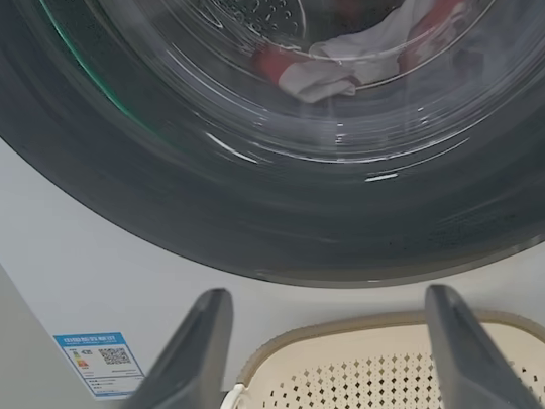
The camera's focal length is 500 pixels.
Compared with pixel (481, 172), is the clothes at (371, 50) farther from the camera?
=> Yep
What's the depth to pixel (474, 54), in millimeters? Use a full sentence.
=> The distance between the lens and pixel (474, 54) is 325 millimeters.
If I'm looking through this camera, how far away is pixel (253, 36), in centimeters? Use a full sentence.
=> Relative to the camera, pixel (253, 36) sits at a depth of 37.0 centimeters.
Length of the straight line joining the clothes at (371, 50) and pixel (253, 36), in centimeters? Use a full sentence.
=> As the crow flies, the clothes at (371, 50) to pixel (253, 36) is 10.0 centimeters.
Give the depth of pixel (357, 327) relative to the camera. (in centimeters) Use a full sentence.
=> From the lens, pixel (357, 327) is about 41.5 centimeters away.
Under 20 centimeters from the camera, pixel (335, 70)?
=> Nope
